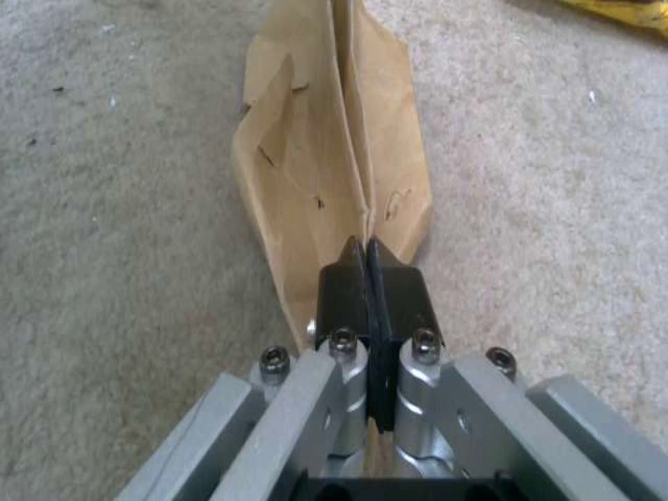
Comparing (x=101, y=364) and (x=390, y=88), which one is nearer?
(x=101, y=364)

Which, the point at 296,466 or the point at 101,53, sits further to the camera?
the point at 101,53

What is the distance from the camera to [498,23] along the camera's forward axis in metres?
0.262

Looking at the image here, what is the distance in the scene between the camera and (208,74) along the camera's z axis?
7.60 inches

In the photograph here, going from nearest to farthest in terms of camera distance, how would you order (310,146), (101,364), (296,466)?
1. (296,466)
2. (101,364)
3. (310,146)

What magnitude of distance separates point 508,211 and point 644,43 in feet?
0.678

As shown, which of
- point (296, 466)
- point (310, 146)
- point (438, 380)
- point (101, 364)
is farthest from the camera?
point (310, 146)

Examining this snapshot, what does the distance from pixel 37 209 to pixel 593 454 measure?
199 millimetres

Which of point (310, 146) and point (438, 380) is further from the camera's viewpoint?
point (310, 146)

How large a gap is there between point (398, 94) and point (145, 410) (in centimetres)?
15.9

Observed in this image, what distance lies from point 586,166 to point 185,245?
0.759ft

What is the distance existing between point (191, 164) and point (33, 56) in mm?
104

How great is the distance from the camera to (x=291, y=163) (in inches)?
6.44

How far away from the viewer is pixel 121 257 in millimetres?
141

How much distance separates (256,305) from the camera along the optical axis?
0.140m

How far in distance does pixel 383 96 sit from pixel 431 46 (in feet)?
0.293

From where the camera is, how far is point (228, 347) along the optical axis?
13.1 centimetres

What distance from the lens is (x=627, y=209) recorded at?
20.1 centimetres

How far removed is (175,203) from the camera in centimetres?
15.6

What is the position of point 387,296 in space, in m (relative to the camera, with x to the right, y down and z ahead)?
(0.018, 0.011, 0.110)

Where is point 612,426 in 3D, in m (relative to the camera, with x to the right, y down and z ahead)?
(0.057, 0.026, 0.069)

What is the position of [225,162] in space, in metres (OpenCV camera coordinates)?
(-0.053, -0.033, 0.170)

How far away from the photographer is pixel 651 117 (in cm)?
23.7
